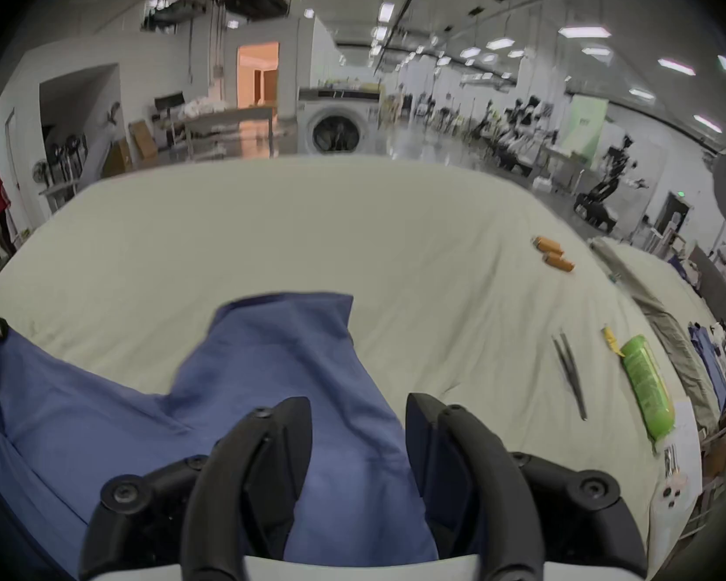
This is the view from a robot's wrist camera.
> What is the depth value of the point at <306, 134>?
Its depth is about 156.9cm.
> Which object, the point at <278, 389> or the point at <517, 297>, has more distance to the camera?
The point at <517, 297> is farther.
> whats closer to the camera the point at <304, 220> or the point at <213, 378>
The point at <213, 378> is closer.
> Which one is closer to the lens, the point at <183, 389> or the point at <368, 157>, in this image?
The point at <183, 389>, I think.
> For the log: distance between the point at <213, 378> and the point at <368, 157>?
I get 79.0cm.
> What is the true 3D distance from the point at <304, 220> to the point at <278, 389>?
~30.6cm
